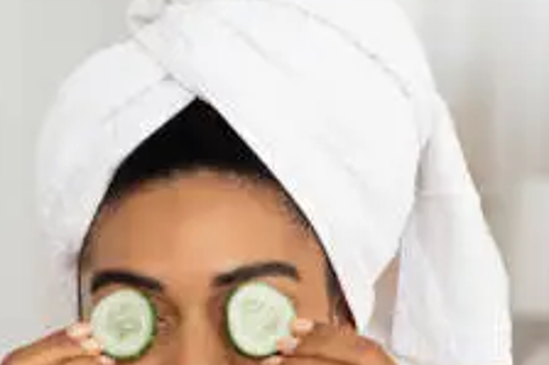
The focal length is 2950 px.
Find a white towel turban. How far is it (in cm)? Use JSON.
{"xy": [300, 123], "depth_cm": 158.5}
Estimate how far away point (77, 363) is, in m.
1.551
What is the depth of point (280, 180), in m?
1.584
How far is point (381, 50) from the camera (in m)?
1.594
